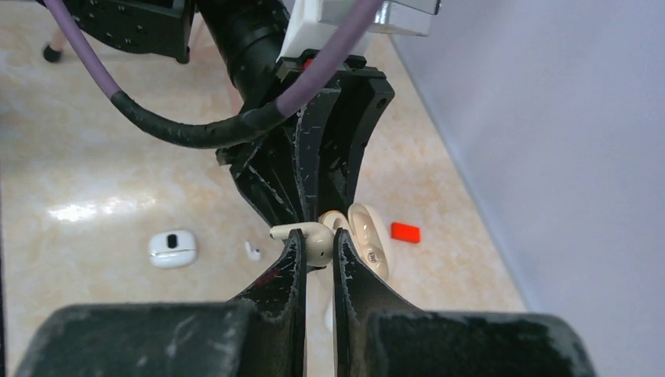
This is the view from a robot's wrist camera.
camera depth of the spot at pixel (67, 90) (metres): 0.46
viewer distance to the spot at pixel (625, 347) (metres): 0.51
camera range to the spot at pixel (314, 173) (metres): 0.20
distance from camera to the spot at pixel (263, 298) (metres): 0.08
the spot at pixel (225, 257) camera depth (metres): 0.45
